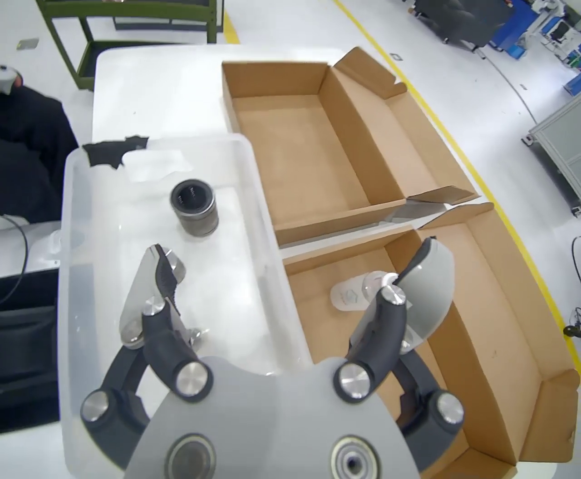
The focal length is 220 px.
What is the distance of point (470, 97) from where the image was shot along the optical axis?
1.80m

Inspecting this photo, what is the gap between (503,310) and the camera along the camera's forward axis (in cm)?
32.9

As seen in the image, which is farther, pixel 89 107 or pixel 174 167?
pixel 89 107

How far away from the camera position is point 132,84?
393 mm

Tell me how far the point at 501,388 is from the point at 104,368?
48.1cm

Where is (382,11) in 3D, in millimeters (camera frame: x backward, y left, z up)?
(-2186, -1096, 2423)

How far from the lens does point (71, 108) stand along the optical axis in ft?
3.34

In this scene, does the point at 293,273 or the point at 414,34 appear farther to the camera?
the point at 414,34

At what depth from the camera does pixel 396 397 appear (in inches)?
10.66

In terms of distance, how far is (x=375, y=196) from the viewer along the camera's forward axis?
365mm

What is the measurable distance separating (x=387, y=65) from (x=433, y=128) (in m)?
1.76

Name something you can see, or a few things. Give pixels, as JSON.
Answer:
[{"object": "clear bin", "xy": [236, 254]}]

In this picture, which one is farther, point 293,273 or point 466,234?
point 466,234

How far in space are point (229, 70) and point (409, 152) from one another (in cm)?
38.2

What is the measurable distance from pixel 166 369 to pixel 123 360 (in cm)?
2.7

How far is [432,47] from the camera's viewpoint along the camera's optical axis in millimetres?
2057

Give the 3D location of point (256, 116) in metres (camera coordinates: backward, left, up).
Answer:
(-0.407, 0.052, 0.217)

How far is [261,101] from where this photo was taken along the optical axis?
1.387 ft
